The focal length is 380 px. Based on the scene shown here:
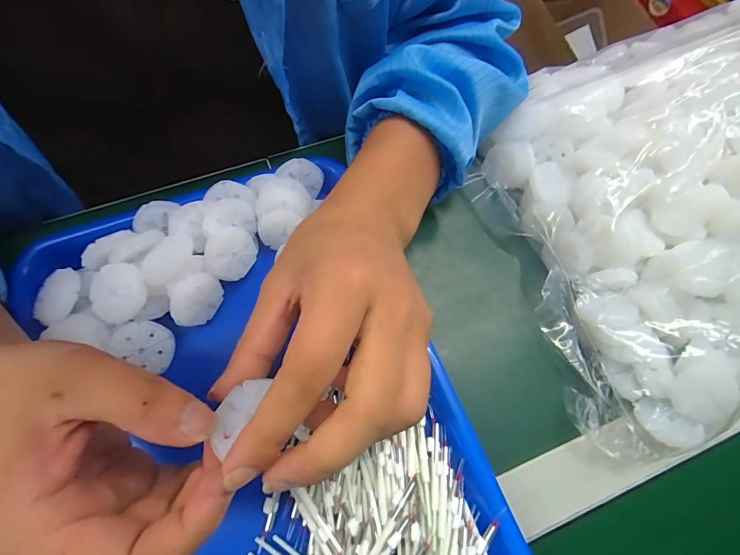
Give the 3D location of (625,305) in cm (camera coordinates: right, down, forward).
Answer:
(18.0, 1.9, 26.5)

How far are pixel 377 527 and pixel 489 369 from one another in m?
0.126

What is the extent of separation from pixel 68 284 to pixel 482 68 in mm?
313

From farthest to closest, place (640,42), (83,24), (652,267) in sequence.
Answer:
(640,42)
(652,267)
(83,24)

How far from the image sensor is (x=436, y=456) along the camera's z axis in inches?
9.20

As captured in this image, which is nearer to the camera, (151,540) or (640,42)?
(151,540)

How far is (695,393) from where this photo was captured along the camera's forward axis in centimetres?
24.5

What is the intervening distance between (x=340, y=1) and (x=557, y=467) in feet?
1.131

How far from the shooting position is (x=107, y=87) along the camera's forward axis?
0.832 feet

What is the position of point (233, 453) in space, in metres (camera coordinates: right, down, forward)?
(-0.052, 0.067, 0.143)

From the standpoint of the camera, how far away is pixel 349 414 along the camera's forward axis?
0.476ft

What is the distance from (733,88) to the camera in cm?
27.9

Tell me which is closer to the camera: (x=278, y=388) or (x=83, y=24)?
(x=278, y=388)

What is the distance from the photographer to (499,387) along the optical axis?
268 mm

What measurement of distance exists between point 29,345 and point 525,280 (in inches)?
12.13

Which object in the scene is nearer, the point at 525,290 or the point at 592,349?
the point at 592,349

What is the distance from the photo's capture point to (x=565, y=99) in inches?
11.81

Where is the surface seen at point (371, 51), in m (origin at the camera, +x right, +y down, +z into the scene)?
(0.001, -0.170, 0.283)

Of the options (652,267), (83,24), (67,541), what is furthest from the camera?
(652,267)

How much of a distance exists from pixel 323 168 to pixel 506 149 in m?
0.150

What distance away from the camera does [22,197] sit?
276 mm

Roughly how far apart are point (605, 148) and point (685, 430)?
0.201 meters

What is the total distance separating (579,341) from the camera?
0.887 ft
